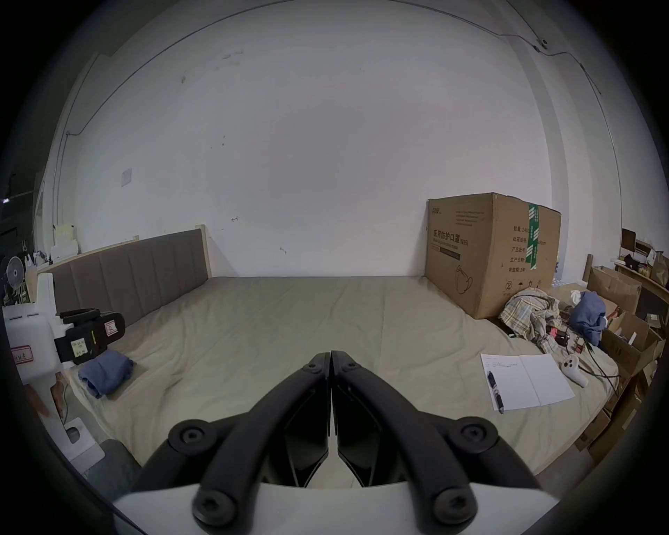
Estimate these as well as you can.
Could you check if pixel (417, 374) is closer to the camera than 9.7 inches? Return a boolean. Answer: false
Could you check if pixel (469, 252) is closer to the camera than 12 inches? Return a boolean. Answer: false
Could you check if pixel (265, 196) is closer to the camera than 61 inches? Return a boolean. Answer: true
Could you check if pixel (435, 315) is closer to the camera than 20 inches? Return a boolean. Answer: false
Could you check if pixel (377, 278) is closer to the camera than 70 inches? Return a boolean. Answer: true
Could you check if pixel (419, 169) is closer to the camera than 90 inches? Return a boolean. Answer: true
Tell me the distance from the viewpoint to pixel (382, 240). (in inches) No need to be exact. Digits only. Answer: 47
